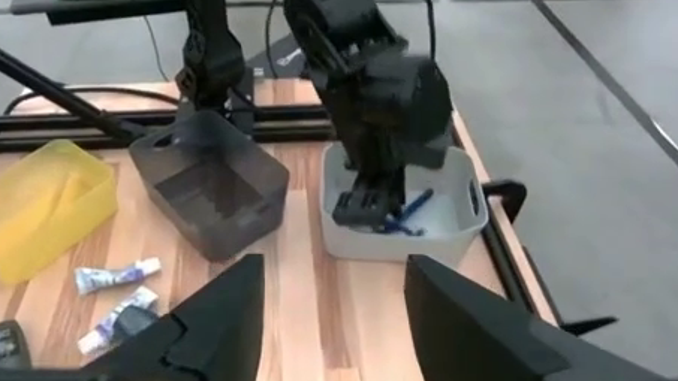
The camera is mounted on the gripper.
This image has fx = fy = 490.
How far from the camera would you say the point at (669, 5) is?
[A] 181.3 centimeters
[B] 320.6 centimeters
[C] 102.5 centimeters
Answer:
B
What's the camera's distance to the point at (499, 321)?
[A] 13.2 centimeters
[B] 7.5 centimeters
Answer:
B
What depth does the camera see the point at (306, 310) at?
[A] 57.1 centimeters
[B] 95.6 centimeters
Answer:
A
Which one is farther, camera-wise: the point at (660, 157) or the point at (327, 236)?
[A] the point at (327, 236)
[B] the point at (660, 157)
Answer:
B
